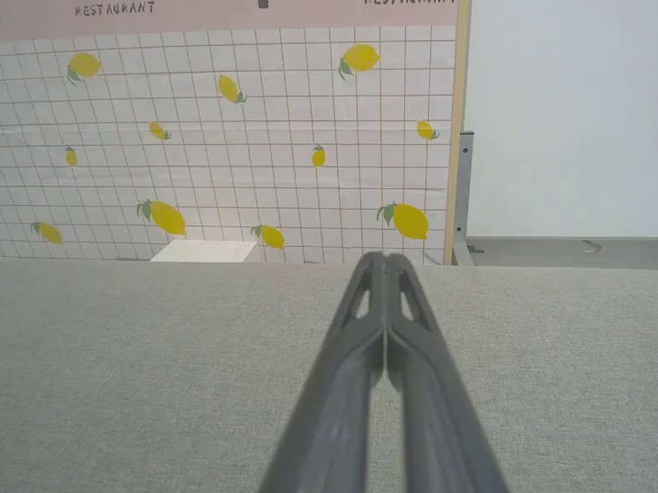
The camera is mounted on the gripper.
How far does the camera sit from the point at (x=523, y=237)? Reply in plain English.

The photo places the point at (x=523, y=237) at a depth of 1109 millimeters.

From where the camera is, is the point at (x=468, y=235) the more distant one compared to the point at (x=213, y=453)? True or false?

true

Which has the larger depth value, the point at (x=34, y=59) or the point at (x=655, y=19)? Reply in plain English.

Given the point at (x=34, y=59) and the point at (x=655, y=19), the farther one from the lens is the point at (x=34, y=59).

